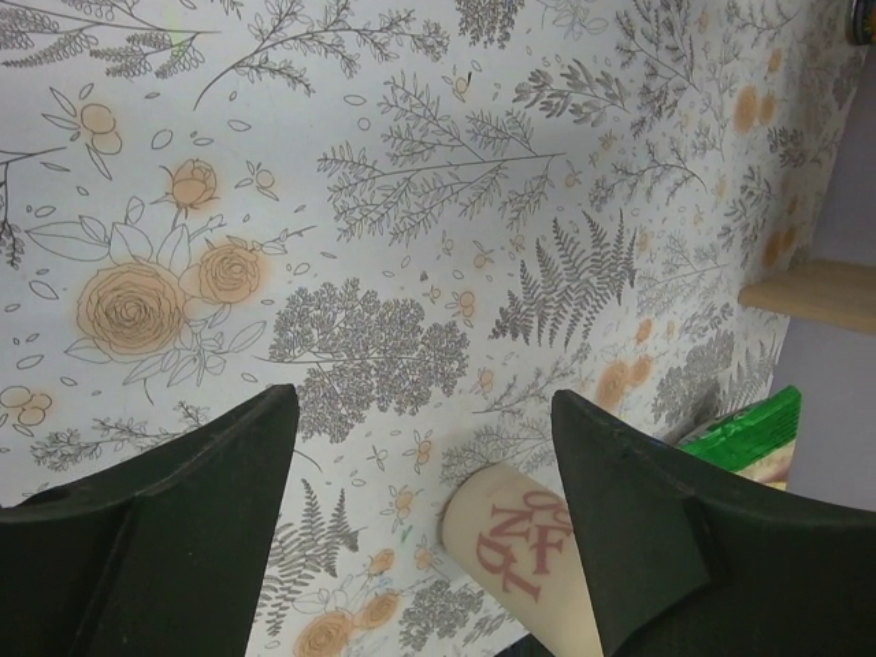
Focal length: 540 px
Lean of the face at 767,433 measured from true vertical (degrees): 14°
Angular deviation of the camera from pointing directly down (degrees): 42°
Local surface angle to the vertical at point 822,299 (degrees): 3°
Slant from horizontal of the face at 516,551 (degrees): 90°
